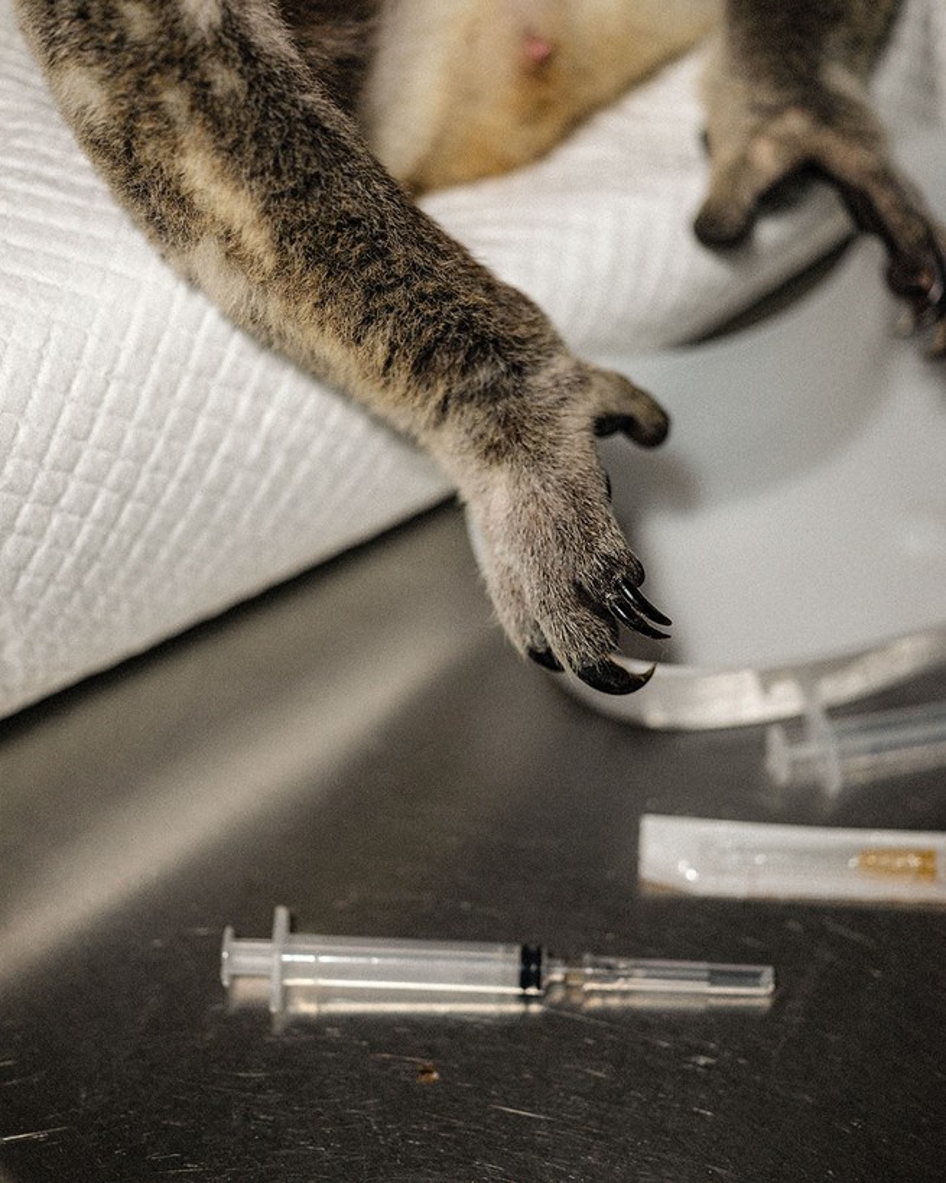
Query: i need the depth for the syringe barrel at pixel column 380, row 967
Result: ~0.434 m
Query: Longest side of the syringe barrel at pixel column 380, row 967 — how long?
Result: ~0.073 m
